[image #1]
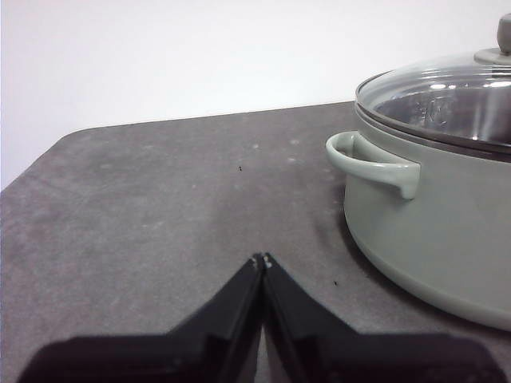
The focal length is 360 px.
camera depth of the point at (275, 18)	710 millimeters
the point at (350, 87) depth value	792 millimeters
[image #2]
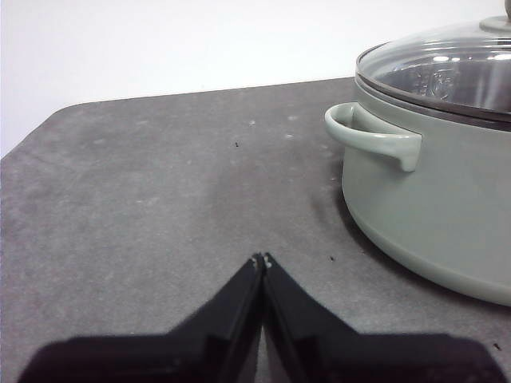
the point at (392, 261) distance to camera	299 millimeters
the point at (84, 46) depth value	711 millimeters
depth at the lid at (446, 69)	351 millimeters
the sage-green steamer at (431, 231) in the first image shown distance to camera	232 millimeters
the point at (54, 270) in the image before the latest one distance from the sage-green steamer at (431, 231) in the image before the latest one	339 millimeters
